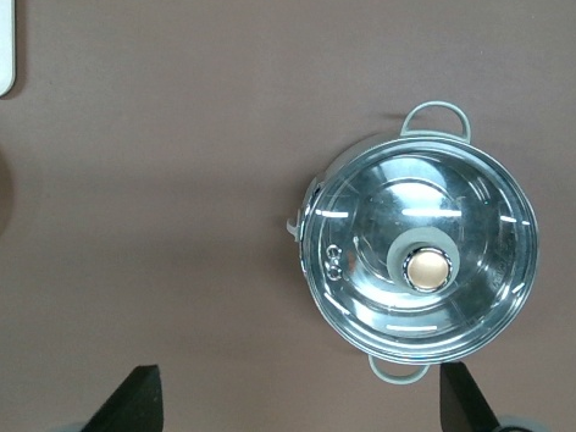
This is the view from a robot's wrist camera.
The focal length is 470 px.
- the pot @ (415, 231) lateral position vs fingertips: 9.2cm right
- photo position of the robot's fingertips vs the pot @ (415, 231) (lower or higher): lower
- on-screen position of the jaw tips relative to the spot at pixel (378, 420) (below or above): above
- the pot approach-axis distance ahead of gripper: 28.7cm
